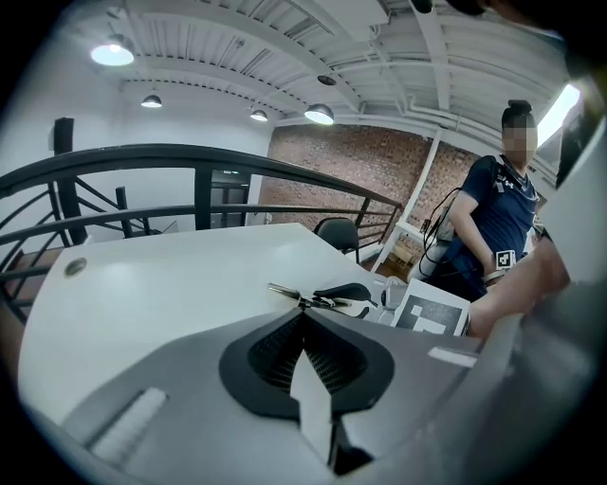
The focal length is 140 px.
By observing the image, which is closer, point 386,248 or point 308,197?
point 386,248

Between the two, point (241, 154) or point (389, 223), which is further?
point (389, 223)

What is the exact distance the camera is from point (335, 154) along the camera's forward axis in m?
3.32

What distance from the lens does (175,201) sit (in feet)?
12.37

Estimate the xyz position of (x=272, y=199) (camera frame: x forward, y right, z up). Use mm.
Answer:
(5551, -1226, 1627)

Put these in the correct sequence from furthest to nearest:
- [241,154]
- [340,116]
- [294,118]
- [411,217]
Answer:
[294,118] > [340,116] > [411,217] > [241,154]

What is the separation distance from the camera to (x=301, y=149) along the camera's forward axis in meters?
4.10

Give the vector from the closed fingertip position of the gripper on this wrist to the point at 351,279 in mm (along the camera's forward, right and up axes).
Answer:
(93, 64, -6)

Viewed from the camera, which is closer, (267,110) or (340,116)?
(340,116)

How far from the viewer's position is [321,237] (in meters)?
0.67

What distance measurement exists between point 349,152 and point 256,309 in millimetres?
3766

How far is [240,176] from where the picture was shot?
17.263ft

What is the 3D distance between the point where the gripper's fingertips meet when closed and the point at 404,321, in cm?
9.7

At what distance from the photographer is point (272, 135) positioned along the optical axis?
5.08 m

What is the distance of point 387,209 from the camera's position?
2.65m

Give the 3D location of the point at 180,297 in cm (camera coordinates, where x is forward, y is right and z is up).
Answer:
(18.6, -20.5, -9.7)

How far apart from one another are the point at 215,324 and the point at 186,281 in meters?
0.11

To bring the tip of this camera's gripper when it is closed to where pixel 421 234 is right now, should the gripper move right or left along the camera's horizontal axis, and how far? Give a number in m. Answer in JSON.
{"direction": "right", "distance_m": 1.368}

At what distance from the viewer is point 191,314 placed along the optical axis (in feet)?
0.57

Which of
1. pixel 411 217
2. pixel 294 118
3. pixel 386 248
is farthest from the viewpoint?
pixel 294 118

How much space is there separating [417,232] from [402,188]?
1405 mm

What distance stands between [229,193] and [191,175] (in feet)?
5.81

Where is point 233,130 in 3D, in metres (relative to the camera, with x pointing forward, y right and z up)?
(3.993, -2.427, 3.845)

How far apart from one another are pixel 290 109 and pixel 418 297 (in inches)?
245.18

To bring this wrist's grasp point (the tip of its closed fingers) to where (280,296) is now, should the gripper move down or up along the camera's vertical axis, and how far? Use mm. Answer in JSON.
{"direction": "down", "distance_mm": 54}

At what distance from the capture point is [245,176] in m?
5.39

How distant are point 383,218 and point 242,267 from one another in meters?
3.02
